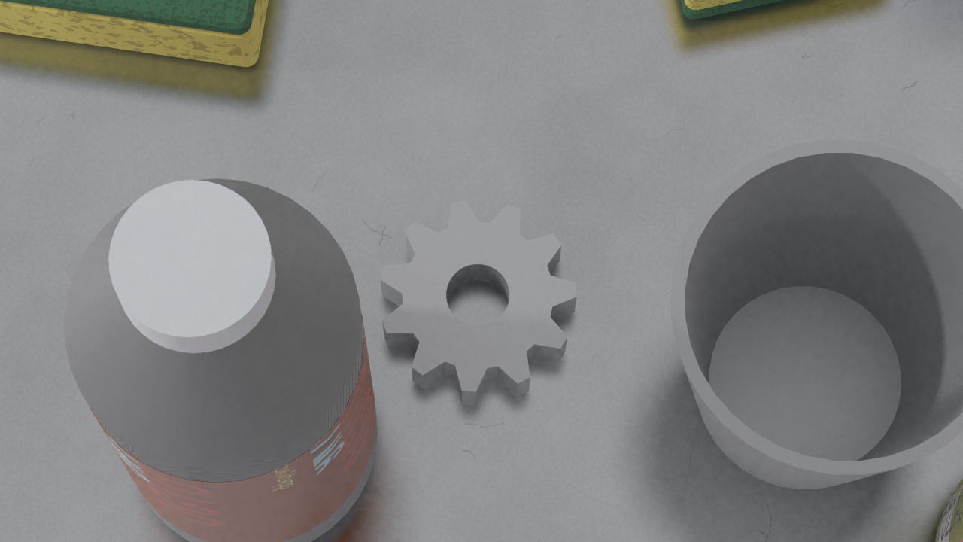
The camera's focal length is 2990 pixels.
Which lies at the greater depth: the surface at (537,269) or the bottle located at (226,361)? The surface at (537,269).
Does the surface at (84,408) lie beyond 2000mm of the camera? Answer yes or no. No.
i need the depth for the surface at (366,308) 718mm.
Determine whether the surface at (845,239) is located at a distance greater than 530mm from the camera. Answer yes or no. Yes.
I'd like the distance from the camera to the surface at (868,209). 671mm.
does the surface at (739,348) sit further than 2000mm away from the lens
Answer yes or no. No.
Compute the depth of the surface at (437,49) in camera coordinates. 735mm.
